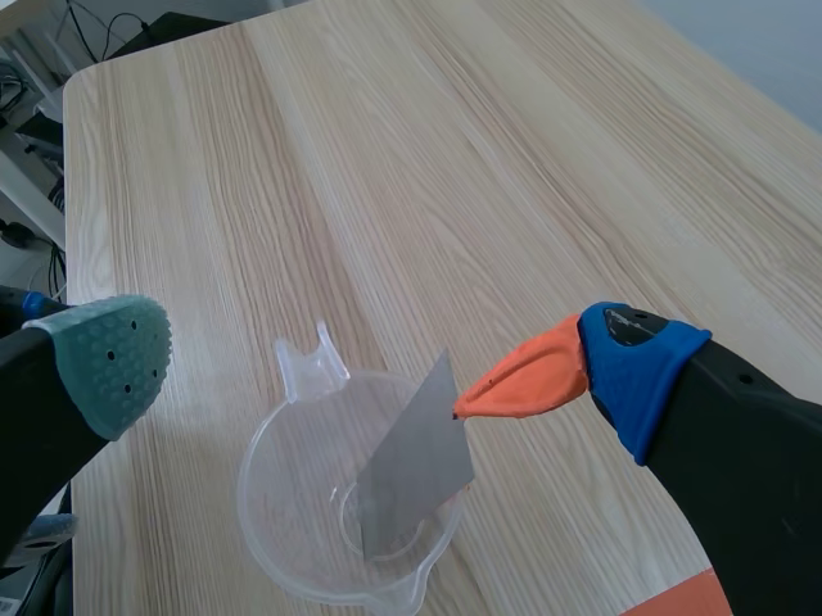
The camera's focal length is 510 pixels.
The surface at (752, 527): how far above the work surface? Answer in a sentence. Its height is 0.214 m.
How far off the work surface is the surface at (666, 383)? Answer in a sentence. It's 0.211 m up.
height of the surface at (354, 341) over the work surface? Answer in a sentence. It's 0.000 m up.
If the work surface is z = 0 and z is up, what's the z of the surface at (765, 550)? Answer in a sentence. Its height is 0.215 m.
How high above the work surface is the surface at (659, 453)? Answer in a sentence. Its height is 0.199 m.
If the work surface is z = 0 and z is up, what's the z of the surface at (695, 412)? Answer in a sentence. It's 0.214 m up.
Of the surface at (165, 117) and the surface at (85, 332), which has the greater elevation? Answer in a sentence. It's the surface at (85, 332).
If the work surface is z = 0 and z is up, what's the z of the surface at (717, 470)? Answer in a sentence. It's 0.213 m up.
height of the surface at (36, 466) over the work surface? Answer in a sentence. Its height is 0.219 m.
